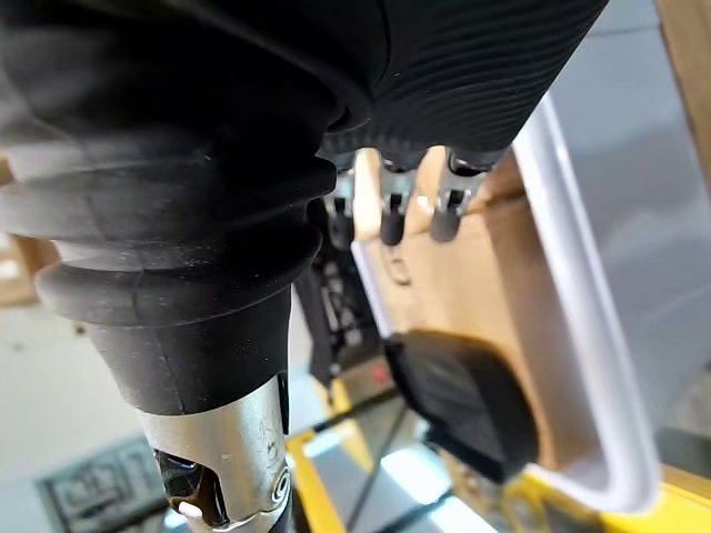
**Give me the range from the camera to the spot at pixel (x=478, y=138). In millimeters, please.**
approximately 93 millimeters

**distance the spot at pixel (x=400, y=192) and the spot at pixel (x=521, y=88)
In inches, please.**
approximately 3.3 inches

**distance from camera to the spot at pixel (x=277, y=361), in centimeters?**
approximately 7.7 centimeters

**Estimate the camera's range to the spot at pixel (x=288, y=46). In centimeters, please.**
approximately 4.3 centimeters

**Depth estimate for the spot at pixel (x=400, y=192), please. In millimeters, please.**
approximately 156 millimeters

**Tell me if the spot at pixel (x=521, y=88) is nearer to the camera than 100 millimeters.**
yep

